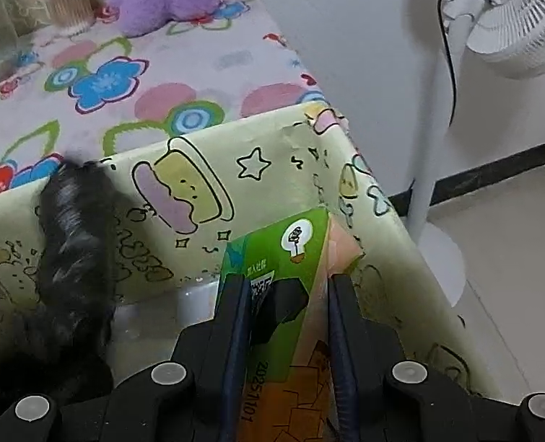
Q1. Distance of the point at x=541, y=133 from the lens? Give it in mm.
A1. 1032 mm.

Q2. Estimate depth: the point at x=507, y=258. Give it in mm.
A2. 1010 mm.

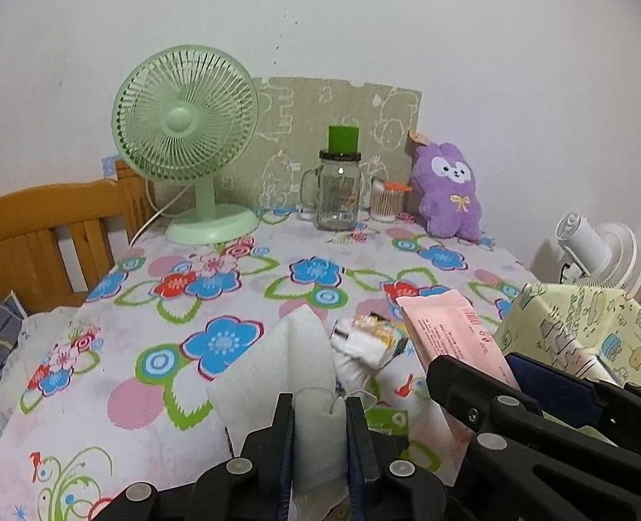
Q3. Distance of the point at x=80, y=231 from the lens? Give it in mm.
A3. 613 mm.

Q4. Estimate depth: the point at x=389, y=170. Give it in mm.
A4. 685 mm.

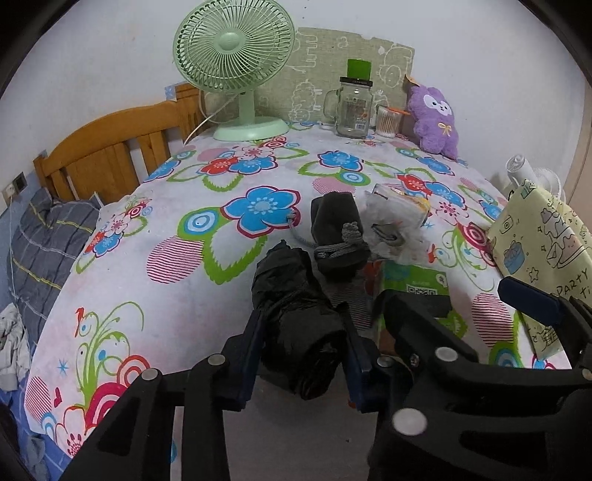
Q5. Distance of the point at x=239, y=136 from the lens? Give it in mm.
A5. 399 mm.

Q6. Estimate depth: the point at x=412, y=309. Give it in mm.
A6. 77 mm.

